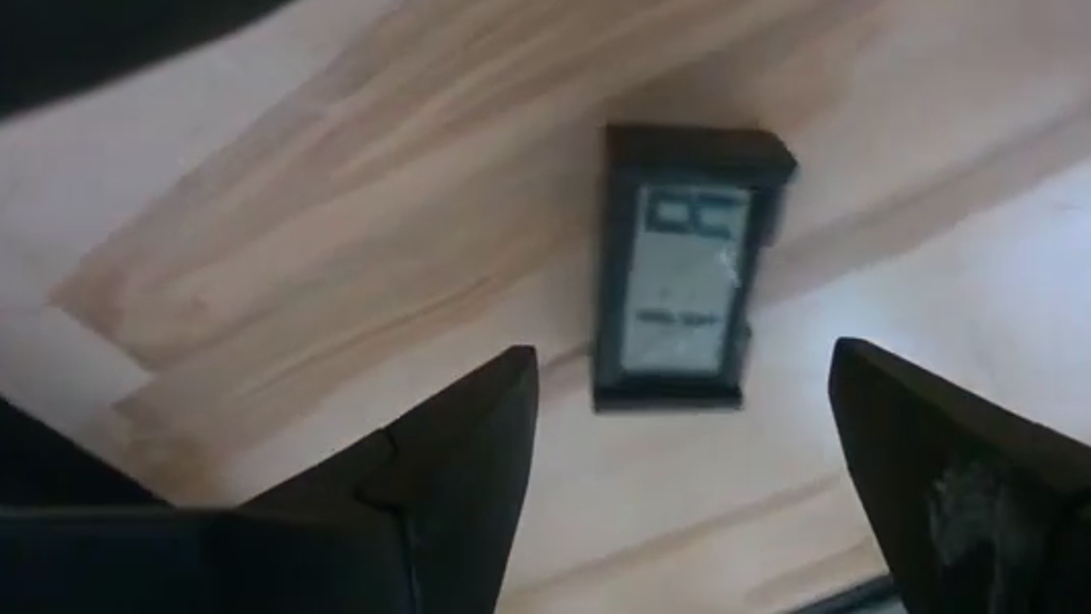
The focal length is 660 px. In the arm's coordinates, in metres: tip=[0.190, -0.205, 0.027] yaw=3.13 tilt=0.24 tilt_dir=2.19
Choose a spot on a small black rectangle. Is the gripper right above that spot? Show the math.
Small black rectangle: at (678, 268)
Spot straight below the gripper: (663, 278)
Offset right in the image: about 0.003 m
Offset up in the image: about 0.002 m
Image right, in the arm's axes = (cos(yaw), sin(yaw)) = (cos(3.13), sin(3.13)) = (-1.000, 0.012)
Image up, in the arm's axes = (-sin(yaw), cos(yaw)) = (-0.012, -1.000)
Move = offset right * image right + offset up * image up = 0.003 * (-1.000, 0.012) + 0.002 * (-0.012, -1.000) = (-0.003, -0.002) m
Target = tip + move = (0.190, -0.205) + (-0.003, -0.002) = (0.187, -0.207) m
Distance to move = sqrt((-0.003)^2 + (-0.002)^2) = 0.004 m
Lined up (within 0.02 m)? 0.004 < 0.02, so yes
